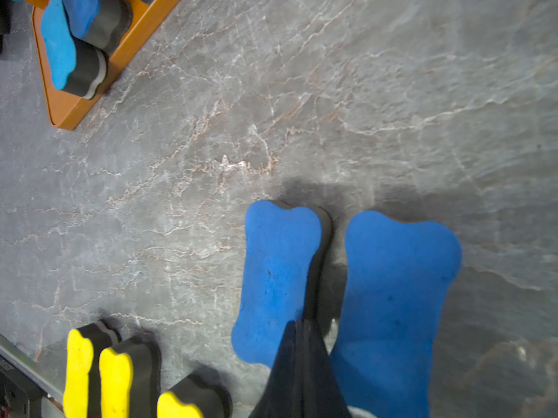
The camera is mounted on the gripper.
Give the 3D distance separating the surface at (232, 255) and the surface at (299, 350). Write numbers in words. Seven centimetres.
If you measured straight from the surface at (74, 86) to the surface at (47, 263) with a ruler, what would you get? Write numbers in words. Nineteen centimetres.
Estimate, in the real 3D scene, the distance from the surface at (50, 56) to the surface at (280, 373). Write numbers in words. Twenty-five centimetres.
